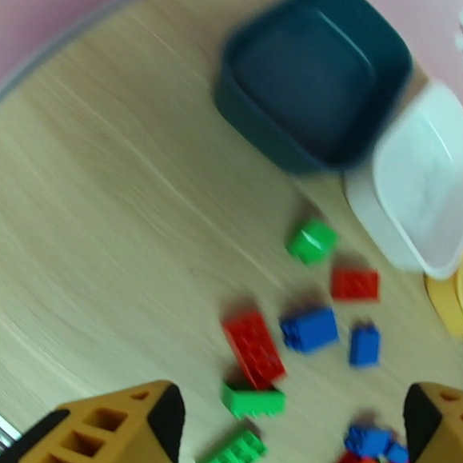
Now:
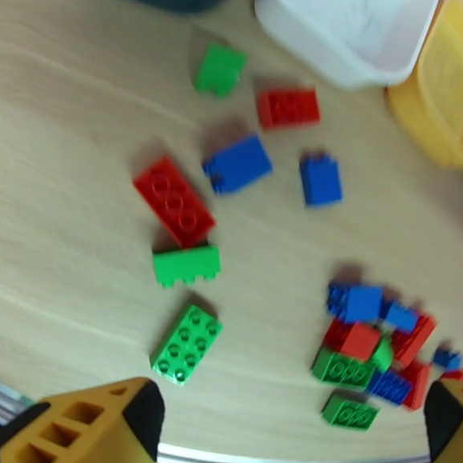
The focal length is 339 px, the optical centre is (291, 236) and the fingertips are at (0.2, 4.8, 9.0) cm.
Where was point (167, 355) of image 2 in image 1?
out of view
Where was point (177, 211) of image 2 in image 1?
[257, 358]
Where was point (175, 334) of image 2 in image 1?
[227, 449]
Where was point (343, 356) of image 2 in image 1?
out of view
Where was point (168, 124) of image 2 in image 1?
[258, 277]
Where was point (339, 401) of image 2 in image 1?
out of view
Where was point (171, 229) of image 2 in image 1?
[249, 371]
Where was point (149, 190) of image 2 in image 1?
[237, 336]
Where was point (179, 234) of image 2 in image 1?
[255, 377]
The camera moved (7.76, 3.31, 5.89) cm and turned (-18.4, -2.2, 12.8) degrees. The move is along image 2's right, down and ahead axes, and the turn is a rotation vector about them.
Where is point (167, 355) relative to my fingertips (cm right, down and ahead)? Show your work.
Match in image 1: out of view, so can't triangulate
Depth by eye: about 23.4 cm
Right of the camera: about -9.5 cm
Down from the camera: about 9.1 cm
Offset = (right, down, depth) - fingertips = (-9.5, 9.1, 23.4) - (0.2, 4.8, 9.0) = (-9.7, 4.3, 14.4) cm
Is that point where the fingertips would close? no
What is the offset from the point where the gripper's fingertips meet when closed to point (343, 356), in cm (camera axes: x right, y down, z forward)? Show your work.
Match in image 1: out of view, so can't triangulate
Depth by eye: about 30.8 cm
Right of the camera: about 5.0 cm
Down from the camera: about 11.5 cm
Offset = (right, down, depth) - fingertips = (5.0, 11.5, 30.8) - (0.2, 4.8, 9.0) = (4.8, 6.7, 21.8) cm
Is that point where the fingertips would close? no
